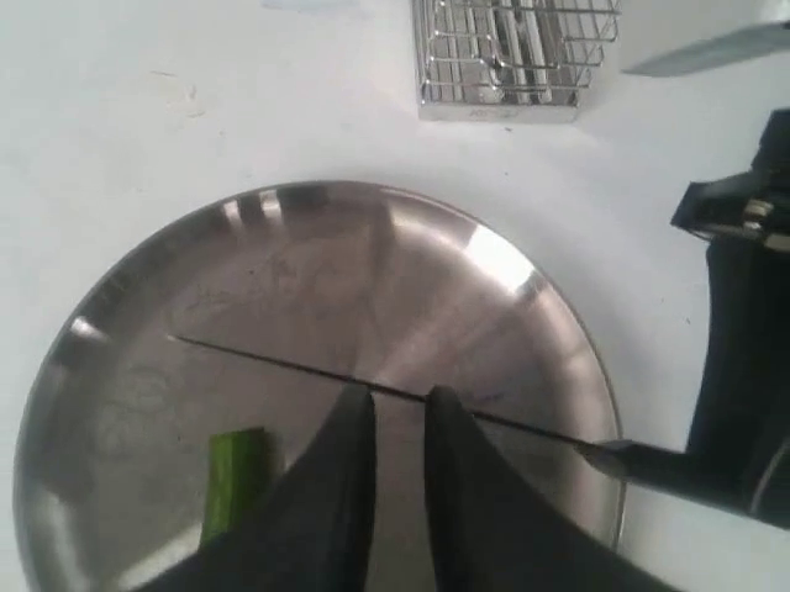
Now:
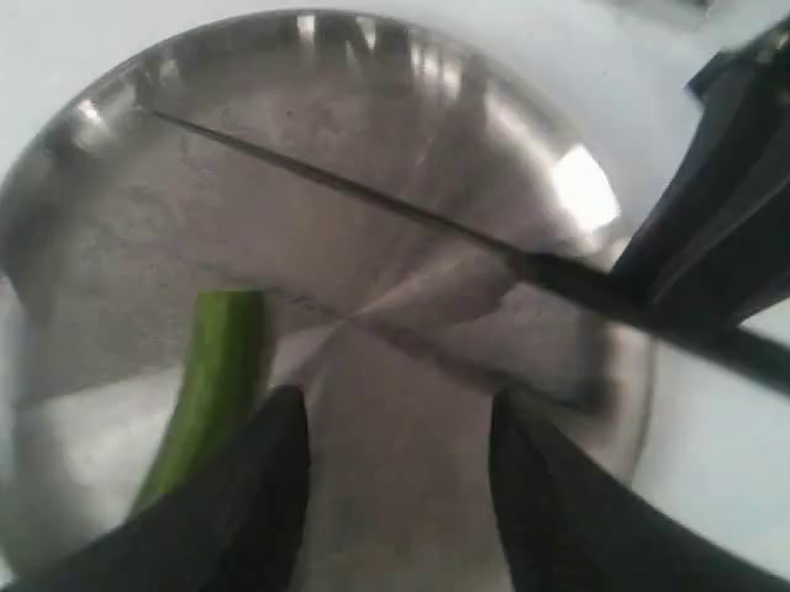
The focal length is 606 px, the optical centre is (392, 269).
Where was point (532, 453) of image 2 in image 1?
on the gripper
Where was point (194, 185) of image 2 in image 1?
[186, 351]
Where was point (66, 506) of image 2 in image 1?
out of view
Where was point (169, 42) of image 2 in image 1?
[145, 244]
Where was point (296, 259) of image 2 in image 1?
[281, 388]
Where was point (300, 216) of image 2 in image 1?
[277, 351]
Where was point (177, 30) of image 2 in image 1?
[150, 232]
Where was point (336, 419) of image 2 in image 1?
hidden
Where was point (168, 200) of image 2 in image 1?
[167, 368]
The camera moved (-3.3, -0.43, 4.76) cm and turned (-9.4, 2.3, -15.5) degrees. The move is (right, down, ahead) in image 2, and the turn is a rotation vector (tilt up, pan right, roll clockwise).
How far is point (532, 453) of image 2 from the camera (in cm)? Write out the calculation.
In image 1: it moves with the camera, so can't triangulate
Estimated depth ≈ 9.0 cm
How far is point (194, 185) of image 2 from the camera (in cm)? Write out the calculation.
In image 1: (186, 351)
Lens distortion: small
Without the rotation = (186, 351) rotated by (9.4, -2.3, 15.5) degrees = (158, 191)
Shift in x = 158 − 194 = -36 px
Pixels from centre = 158 − 392 = -234 px
Depth = (focal length × move right − pixels from centre × move ahead) / shift = (606 × (-3.3) − (-234) × 4.76) / (-36) = (-1999.8 − (-1113.84)) / (-36) = -885.96 / (-36) = 24.6 cm
